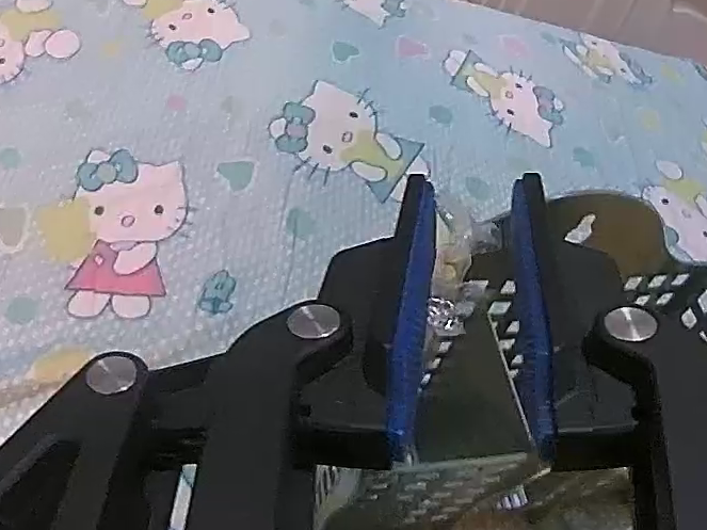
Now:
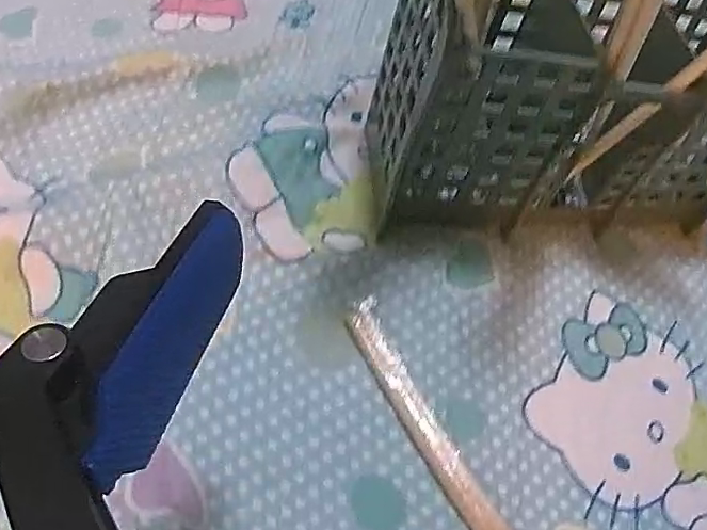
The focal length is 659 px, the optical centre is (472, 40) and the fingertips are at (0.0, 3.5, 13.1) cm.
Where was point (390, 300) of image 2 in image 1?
out of view
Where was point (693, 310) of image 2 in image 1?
out of view
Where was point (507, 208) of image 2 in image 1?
[440, 520]
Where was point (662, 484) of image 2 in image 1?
out of view
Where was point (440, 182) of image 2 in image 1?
[370, 520]
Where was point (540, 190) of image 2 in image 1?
[475, 508]
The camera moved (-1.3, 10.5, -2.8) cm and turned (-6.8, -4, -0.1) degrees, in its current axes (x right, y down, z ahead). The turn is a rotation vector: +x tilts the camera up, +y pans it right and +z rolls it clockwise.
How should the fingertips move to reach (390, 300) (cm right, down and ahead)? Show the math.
Match in image 1: out of view, so can't triangulate
Depth by eye ≈ 24.0 cm
Right of the camera ≈ -3.2 cm
Down from the camera ≈ 10.1 cm
Offset = (right, down, depth) - fingertips = (-3.2, 10.1, 24.0) - (0.0, 3.5, 13.1) = (-3.2, 6.6, 10.9) cm
Between the fingers? no
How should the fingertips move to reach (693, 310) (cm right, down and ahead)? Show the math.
Match in image 1: out of view, so can't triangulate
Depth by eye ≈ 28.1 cm
Right of the camera ≈ 10.5 cm
Down from the camera ≈ 12.8 cm
Offset = (right, down, depth) - fingertips = (10.5, 12.8, 28.1) - (0.0, 3.5, 13.1) = (10.5, 9.3, 15.0) cm
Between the fingers? no
